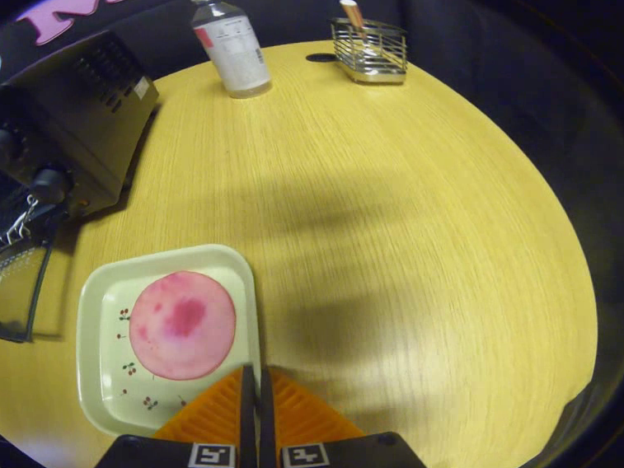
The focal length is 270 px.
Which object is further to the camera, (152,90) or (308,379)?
(152,90)

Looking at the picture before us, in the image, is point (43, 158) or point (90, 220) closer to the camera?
point (43, 158)

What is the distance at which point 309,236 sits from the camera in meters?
0.197

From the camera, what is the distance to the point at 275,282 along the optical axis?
0.594 feet

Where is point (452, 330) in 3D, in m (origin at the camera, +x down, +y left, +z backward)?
(0.069, -0.100, -0.155)

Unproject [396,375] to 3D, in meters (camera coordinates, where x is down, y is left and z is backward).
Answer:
(0.098, -0.059, -0.144)

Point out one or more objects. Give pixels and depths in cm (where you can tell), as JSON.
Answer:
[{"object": "round pink slice", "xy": [182, 325], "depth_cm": 15.8}, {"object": "pale square plate", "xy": [107, 372], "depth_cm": 14.0}, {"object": "wire basket", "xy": [370, 50]}, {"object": "round wooden table", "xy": [380, 232], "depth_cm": 19.4}, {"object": "clear bottle", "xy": [231, 42]}]

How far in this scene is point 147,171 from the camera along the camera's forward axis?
254mm

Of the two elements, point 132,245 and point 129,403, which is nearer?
point 129,403

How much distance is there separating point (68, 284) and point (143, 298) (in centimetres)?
12.4

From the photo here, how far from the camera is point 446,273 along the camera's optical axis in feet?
0.574

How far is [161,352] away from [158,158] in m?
0.239

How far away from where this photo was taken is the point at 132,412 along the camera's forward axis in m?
0.122

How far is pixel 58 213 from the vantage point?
0.182 meters

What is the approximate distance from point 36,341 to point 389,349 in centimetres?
35.9

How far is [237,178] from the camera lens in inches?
9.10

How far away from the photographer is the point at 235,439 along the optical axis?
0.213 feet

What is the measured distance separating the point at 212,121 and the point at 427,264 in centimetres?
28.5
